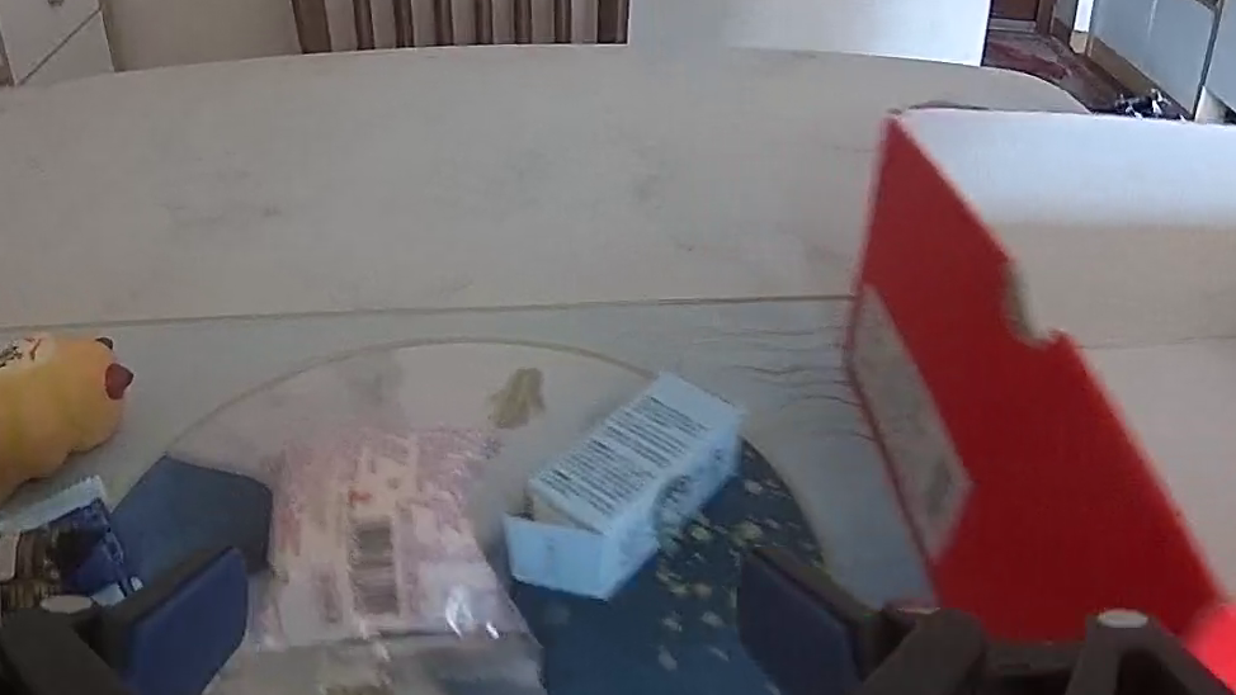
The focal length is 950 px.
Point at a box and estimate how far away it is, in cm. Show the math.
Location: (654, 464)
Endpoints: (527, 581), (715, 397)
Apparent size = sqrt((715 - 527)^2 + (581 - 397)^2) = 263 px
Real size: about 8.6 cm
Depth = focal length * real size / apparent size = 950 * 8.6 / 263 = 31.1 cm
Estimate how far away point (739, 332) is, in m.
0.38
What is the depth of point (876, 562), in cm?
28.6
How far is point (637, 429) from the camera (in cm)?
29.8
